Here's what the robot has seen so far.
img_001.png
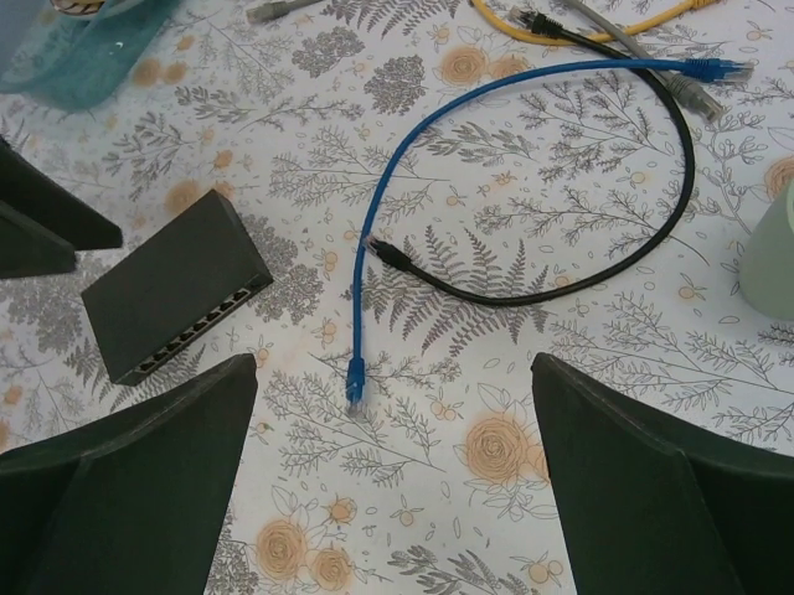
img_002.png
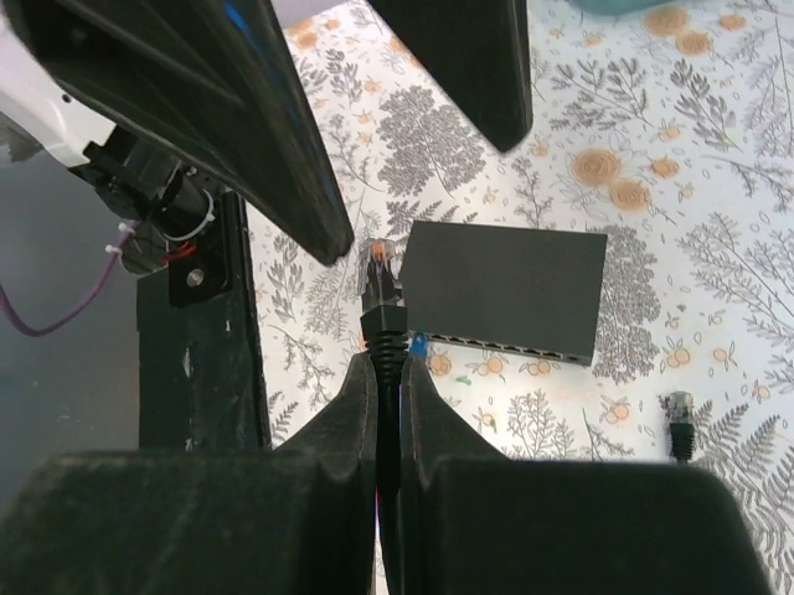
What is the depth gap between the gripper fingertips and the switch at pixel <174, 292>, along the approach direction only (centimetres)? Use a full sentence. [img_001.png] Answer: Looking down the gripper's axis, the fingertips are behind the switch at pixel <174, 292> by 18.8 centimeters.
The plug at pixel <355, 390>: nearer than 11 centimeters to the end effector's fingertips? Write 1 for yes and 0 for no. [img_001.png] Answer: 0
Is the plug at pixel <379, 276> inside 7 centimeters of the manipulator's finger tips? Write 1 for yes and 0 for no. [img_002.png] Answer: 1
